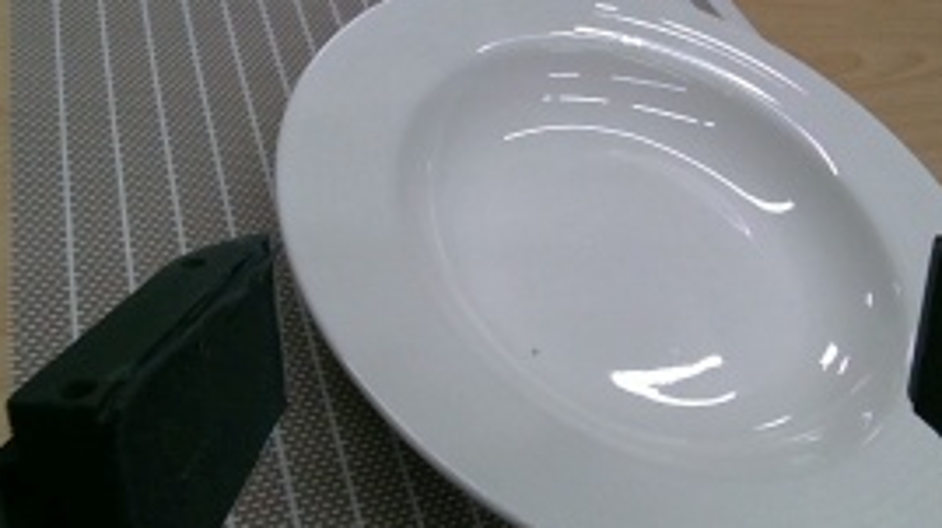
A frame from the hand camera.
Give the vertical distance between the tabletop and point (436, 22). 36mm
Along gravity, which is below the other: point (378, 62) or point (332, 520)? point (332, 520)
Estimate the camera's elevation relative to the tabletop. 171mm
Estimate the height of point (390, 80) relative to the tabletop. 34mm
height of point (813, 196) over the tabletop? 22mm
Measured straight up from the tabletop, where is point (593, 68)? 25mm
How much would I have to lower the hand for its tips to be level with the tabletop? 88mm
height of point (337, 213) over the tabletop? 35mm
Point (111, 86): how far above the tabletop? 0mm
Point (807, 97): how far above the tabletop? 35mm
